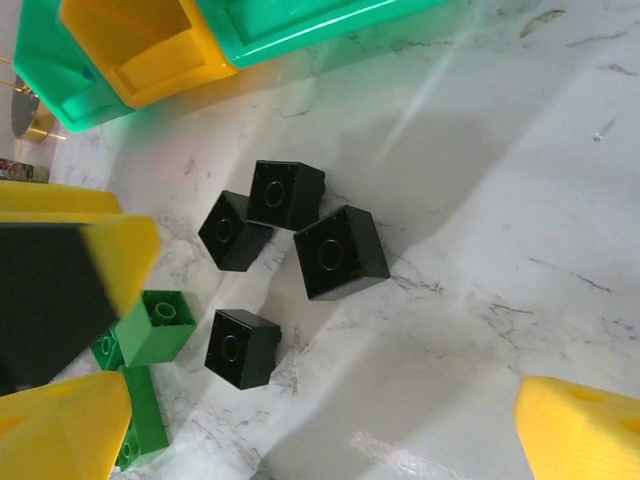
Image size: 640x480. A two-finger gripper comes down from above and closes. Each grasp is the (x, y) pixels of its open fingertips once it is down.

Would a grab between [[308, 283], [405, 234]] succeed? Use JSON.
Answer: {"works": true}

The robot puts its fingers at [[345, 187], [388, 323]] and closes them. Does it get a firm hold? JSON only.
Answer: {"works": true}

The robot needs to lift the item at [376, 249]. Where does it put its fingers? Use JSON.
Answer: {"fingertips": [[343, 192], [358, 326]]}

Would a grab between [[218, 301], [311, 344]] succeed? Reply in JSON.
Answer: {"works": true}

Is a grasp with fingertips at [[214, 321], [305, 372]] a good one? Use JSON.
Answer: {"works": true}

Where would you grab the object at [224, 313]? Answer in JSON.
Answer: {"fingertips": [[220, 304], [303, 364]]}

